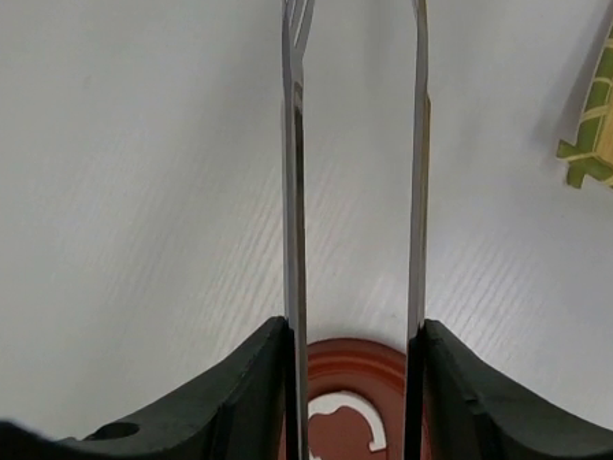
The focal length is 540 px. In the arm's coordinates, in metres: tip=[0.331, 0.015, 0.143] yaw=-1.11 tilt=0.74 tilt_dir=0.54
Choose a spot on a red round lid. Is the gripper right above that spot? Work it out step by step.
Red round lid: at (355, 374)
Where the gripper would land: (376, 271)
Gap right in the image: about -0.009 m
Gap up in the image: about -0.052 m
Image right, in the arm's axes = (cos(yaw), sin(yaw)) = (cos(-1.11), sin(-1.11)) = (0.445, -0.896)
Image up, in the arm's axes = (-sin(yaw), cos(yaw)) = (0.896, 0.445)
Move = gap right * image right + gap up * image up = -0.009 * (0.445, -0.896) + (-0.052) * (0.896, 0.445) = (-0.051, -0.015) m
New position = tip + move = (0.331, 0.015) + (-0.051, -0.015) = (0.280, 0.000) m
Distance to move = sqrt((-0.051)^2 + (-0.015)^2) = 0.053 m
Lined up (within 0.02 m)? 0.053 >= 0.02, so no
